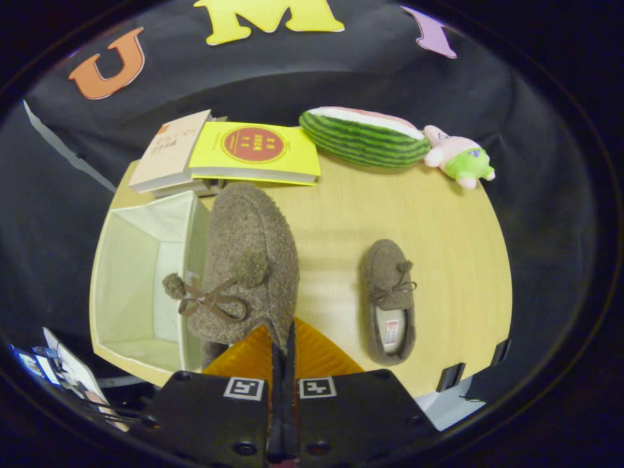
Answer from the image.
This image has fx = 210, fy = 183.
Query: Work out how far the watermelon-slice plush seen at (364, 135) is from the camera's viewpoint. No need to be exact. Use a full sentence.
Result: The distance between the camera and the watermelon-slice plush seen at (364, 135) comes out to 37 cm.
Query: Range to the point at (441, 319)? No need to be exact. Use a full sentence.
Result: In this image, the depth of the point at (441, 319) is roughly 33 cm.
Query: is the camera less than 20 cm away from the wooden table seen at (445, 260)
Reply YES or NO.
Result: NO.
Query: Say the depth of the cream fabric storage box seen at (117, 292). No need to be exact. Use a full sentence.
Result: The estimated depth of the cream fabric storage box seen at (117, 292) from the camera is 24 cm.
